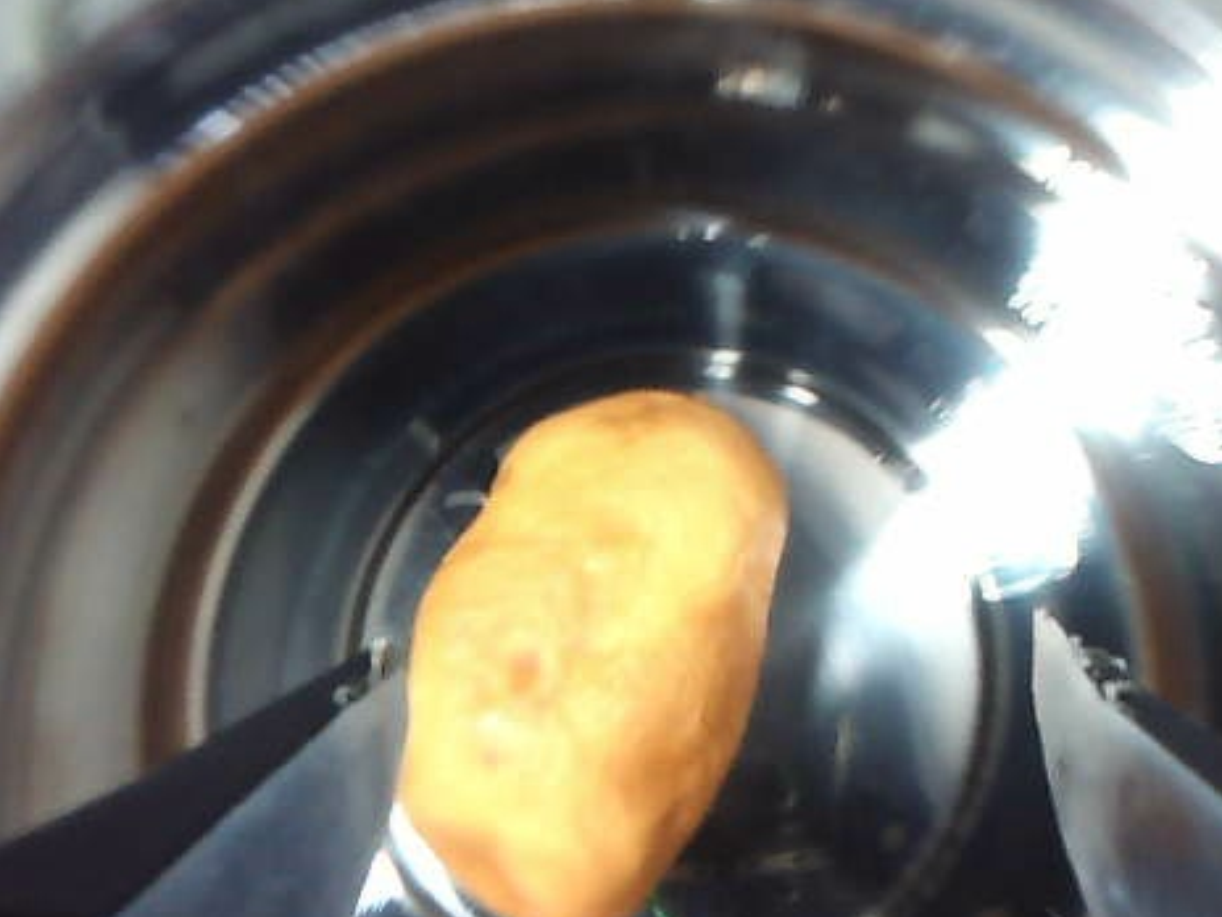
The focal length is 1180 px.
Query: How long is the potato from one end to the other?
Result: 8.8 cm
Query: need width of the potato
Result: 5.7 cm
